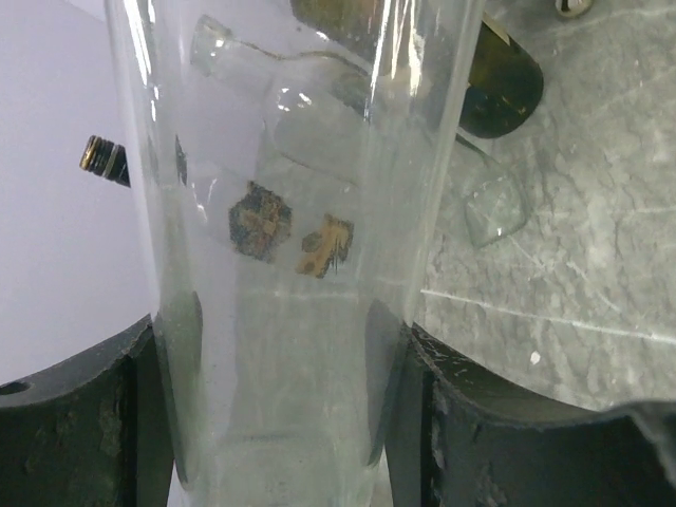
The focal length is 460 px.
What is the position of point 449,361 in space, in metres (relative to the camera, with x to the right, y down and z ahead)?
(0.023, 0.022, 0.096)

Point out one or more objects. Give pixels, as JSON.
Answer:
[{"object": "clear glass wine bottle", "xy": [282, 318]}]

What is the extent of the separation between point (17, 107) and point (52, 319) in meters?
0.299

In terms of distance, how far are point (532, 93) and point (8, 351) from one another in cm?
61.4

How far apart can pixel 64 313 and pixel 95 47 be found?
0.424 m

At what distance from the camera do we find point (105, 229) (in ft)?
2.047

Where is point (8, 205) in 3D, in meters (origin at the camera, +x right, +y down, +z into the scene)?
(-0.424, -0.062, 0.555)

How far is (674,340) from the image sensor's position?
0.253m

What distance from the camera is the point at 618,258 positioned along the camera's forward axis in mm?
289

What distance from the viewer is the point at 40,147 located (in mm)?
599

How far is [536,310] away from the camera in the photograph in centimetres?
31.9

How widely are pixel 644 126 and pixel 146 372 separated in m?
0.333

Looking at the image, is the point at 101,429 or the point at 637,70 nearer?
the point at 101,429

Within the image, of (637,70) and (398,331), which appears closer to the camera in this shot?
(398,331)

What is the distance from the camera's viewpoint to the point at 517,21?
0.420 meters

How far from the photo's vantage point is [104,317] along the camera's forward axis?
0.591 m

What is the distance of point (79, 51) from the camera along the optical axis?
26.44 inches

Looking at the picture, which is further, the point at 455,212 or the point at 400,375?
the point at 455,212
